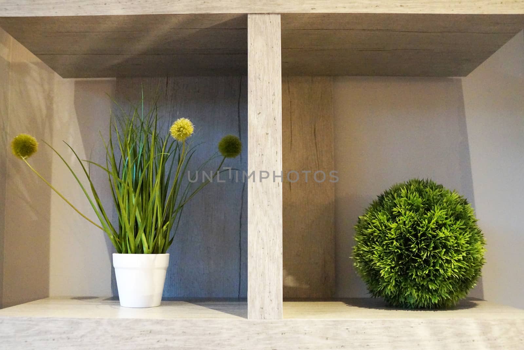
Operator: For this image, is the potted artificial grass plant less than 280 cm away from the camera?
Robot: yes
Operator: Please tell me the depth of the white ceramic pot as seen from the camera. Give it in cm. Reply in plain English.
Robot: Estimated at 110.3 cm.
Operator: Distance, the topiary ball at x=419, y=246 to the white ceramic pot at x=140, y=278? Give it in cm. Reply in plain English.
Robot: Just about 40.5 cm.
Operator: is the topiary ball at x=419, y=246 further away than 200 cm from cam
Robot: no
